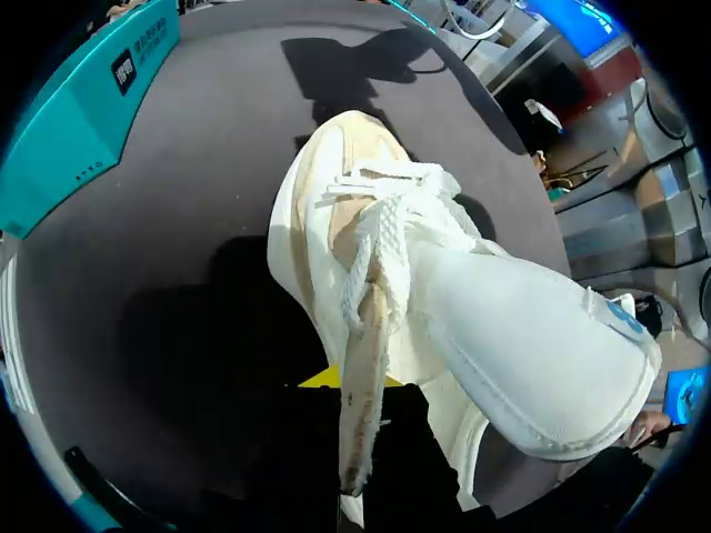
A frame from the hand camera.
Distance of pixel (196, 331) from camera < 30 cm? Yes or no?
yes
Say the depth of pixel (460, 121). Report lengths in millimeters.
approximately 269 mm
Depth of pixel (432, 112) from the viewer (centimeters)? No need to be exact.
approximately 25 cm
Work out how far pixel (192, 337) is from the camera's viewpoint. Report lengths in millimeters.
approximately 144 mm
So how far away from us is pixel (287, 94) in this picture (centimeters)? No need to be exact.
approximately 20 cm
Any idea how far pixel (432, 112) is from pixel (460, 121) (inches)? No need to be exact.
approximately 2 in
